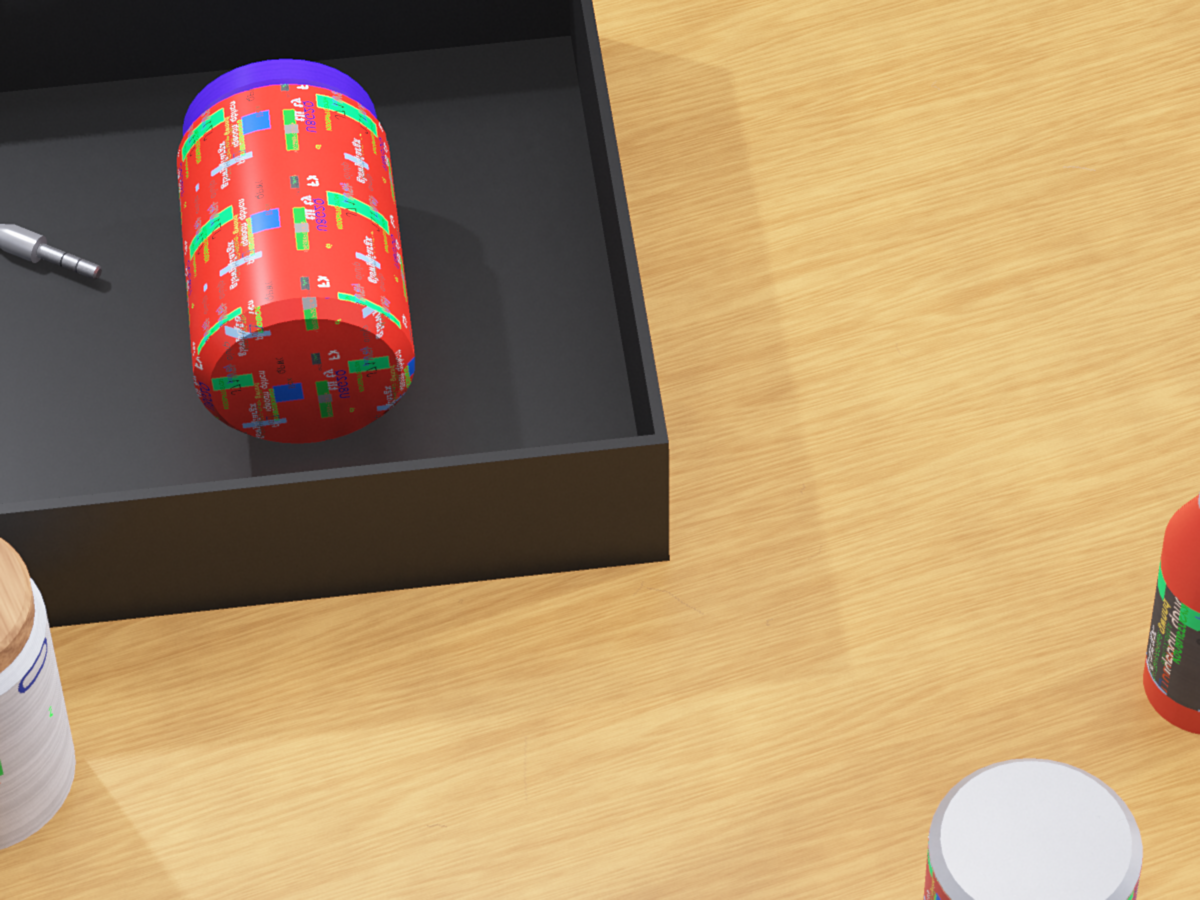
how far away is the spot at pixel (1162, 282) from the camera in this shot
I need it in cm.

170

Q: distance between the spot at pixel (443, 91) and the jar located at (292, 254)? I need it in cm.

20

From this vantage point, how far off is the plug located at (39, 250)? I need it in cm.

170

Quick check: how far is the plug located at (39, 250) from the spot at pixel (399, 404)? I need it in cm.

17

